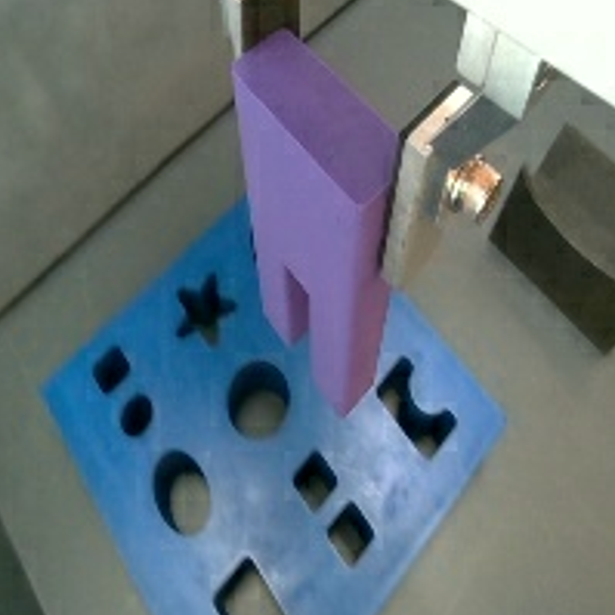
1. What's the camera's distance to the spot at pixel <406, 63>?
About 20 in.
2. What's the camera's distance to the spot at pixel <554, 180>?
About 18 in.
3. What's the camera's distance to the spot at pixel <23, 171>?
About 15 in.
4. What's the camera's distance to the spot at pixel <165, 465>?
About 13 in.
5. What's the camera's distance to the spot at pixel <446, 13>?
About 21 in.
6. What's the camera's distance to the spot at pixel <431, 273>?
About 17 in.
